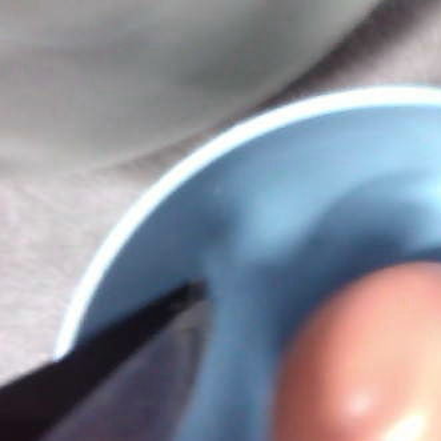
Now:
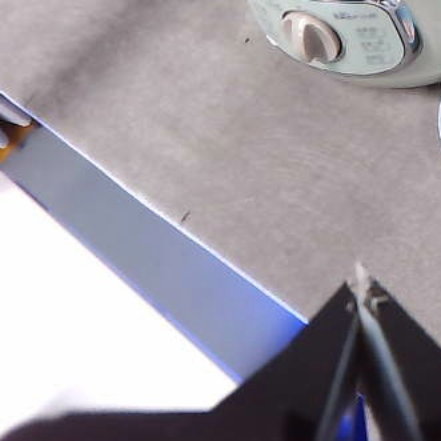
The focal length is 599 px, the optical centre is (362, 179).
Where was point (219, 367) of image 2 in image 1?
out of view
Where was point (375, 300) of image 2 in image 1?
on the gripper
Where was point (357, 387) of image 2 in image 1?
on the gripper
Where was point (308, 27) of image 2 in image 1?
out of view
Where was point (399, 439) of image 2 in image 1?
on the gripper
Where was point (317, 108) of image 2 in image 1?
out of view
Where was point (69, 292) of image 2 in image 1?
out of view
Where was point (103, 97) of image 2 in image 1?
out of view
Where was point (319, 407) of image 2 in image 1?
on the gripper
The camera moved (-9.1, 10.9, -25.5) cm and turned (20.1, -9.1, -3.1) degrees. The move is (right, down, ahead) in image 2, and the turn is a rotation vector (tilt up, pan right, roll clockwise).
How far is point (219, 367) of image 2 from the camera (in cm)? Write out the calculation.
Same point in image 1: out of view, so can't triangulate
Estimated depth ≈ 38.7 cm
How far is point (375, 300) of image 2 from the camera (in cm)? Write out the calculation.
Same point in image 1: it moves with the camera, so can't triangulate
Estimated depth ≈ 11.8 cm
